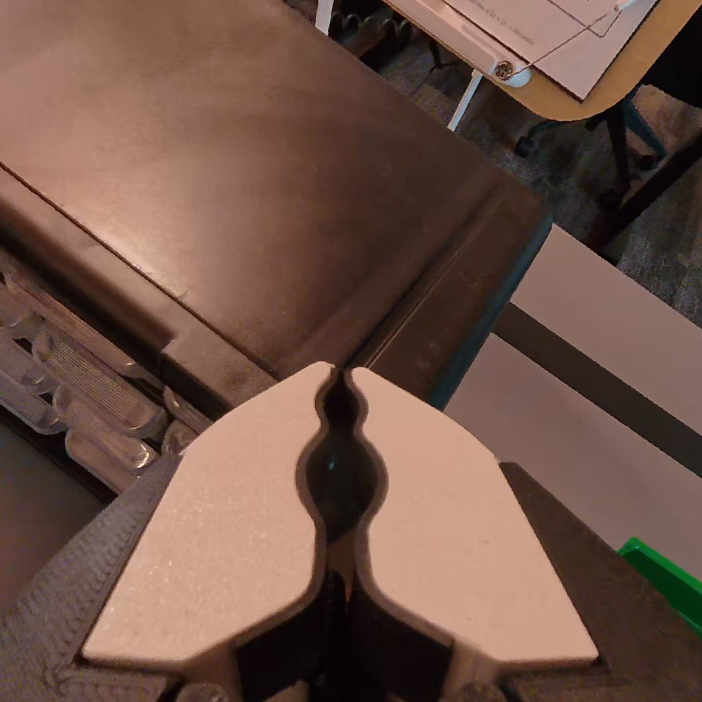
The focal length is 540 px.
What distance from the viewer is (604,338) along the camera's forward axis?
54.0 centimetres

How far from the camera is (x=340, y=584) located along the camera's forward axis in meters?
0.323

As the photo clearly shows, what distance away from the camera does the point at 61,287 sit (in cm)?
14.5

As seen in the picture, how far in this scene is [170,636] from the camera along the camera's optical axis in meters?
0.062

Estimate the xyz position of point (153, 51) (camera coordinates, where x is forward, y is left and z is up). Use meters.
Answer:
(0.194, 0.067, 0.099)

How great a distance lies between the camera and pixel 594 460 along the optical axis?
1.483 ft

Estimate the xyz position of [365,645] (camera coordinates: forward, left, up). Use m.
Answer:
(0.073, -0.002, -0.043)

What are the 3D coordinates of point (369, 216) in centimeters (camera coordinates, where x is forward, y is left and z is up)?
(18.8, -0.6, 4.3)

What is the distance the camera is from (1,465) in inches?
11.82

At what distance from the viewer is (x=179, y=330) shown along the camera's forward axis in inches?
5.55

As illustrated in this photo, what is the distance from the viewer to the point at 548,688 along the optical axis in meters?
0.058

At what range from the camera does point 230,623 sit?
0.210 ft
